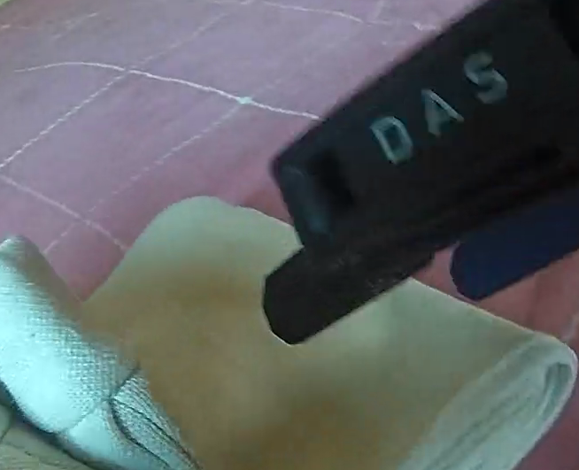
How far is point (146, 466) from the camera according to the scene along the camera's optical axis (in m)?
0.119

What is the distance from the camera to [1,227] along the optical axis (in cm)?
42.8

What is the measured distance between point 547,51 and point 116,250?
0.301 meters

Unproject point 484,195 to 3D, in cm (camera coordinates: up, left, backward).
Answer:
(0.8, -3.4, -11.3)

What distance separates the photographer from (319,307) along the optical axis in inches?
5.17

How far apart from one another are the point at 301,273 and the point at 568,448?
0.437ft

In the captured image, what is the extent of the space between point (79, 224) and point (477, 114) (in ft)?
1.100

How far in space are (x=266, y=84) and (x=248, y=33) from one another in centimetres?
12.1

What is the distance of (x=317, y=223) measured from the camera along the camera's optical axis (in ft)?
0.408

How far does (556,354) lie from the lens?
0.184 m

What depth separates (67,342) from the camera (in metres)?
0.120

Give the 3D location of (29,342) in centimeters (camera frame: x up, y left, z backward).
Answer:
(-1.9, 5.0, -11.9)

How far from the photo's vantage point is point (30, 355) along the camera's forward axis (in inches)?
4.66

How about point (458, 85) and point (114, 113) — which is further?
point (114, 113)

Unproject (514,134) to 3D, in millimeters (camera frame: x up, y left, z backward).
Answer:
(18, -37, -105)

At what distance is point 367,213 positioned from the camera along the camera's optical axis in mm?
119

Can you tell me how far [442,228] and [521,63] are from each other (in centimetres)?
3.4

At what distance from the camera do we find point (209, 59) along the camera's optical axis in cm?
54.7
